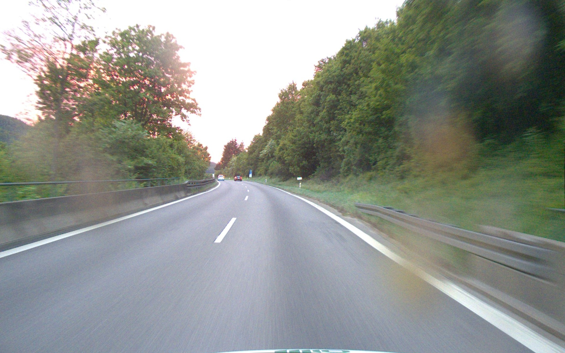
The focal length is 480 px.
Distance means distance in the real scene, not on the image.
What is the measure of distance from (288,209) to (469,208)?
876 centimetres

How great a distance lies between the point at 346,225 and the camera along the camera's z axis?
51.0 ft

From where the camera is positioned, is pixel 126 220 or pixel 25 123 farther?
pixel 25 123

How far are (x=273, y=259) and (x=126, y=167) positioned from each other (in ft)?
78.9

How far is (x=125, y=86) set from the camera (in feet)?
138

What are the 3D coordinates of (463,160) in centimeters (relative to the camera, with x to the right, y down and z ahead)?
(851, -60, 2286)

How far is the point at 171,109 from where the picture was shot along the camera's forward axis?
151 feet

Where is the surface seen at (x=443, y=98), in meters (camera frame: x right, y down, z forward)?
(8.76, -4.04, 26.67)

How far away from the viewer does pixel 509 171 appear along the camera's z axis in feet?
61.9

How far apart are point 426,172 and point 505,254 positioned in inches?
737

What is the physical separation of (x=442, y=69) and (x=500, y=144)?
484cm

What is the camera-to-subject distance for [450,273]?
25.2 ft

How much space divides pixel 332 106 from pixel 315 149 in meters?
15.2

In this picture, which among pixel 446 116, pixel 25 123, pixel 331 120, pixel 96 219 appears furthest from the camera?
pixel 331 120

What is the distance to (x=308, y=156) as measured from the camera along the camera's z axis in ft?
233

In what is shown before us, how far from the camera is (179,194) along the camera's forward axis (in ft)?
96.9

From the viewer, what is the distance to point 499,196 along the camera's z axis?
54.0ft

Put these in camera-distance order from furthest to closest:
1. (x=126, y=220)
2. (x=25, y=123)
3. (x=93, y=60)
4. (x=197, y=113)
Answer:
(x=197, y=113)
(x=93, y=60)
(x=25, y=123)
(x=126, y=220)

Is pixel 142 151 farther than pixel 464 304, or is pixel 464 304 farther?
pixel 142 151

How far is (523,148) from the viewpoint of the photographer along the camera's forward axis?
2186cm

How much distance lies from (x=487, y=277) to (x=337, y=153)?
46.7 meters

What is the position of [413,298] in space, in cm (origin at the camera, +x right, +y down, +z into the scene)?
(167, 157, 629)

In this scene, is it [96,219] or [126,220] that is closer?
[96,219]
